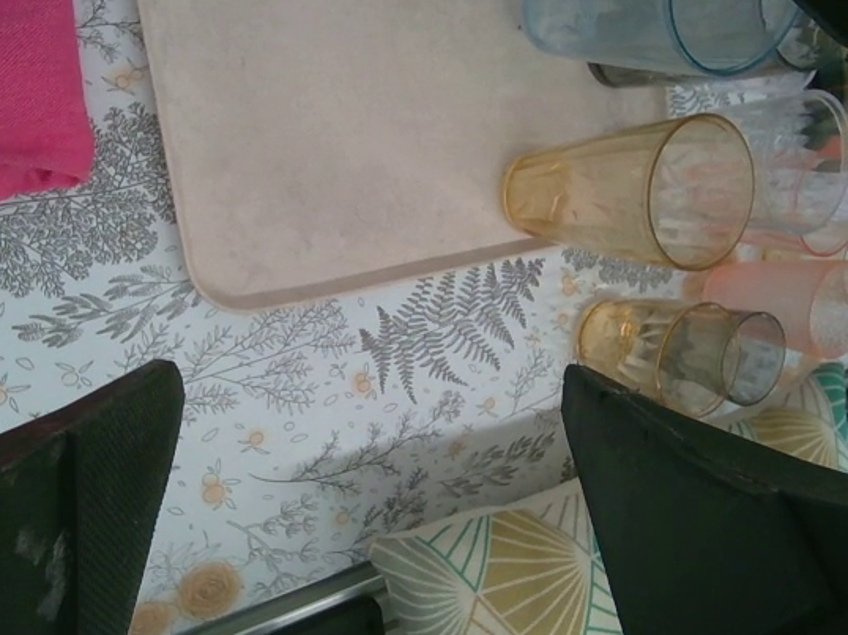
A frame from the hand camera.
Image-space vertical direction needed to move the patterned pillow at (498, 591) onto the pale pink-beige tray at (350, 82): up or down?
up
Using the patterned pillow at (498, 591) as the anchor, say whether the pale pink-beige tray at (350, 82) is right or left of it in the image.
left
